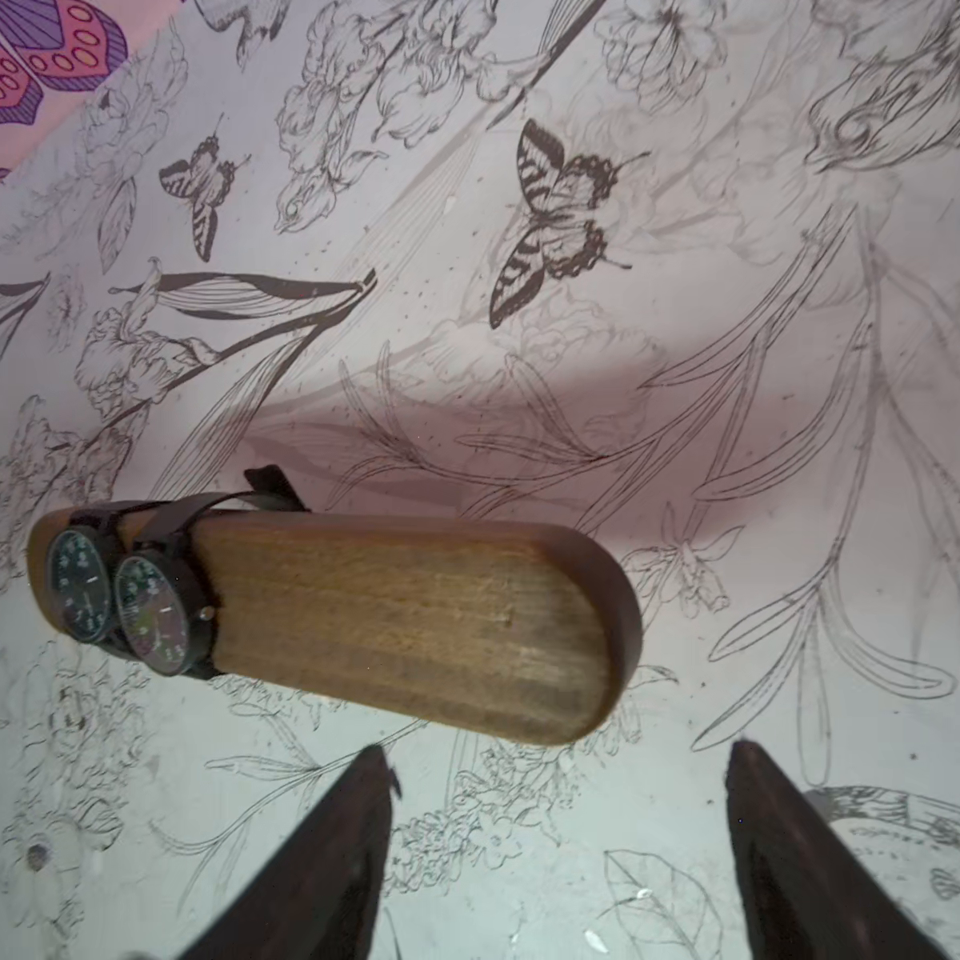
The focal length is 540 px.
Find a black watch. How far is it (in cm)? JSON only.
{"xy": [83, 558], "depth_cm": 19.3}
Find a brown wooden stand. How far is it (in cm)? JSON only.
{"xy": [472, 625], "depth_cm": 13.4}
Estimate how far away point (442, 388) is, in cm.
25.2
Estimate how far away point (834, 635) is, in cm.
17.5
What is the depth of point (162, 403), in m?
0.34
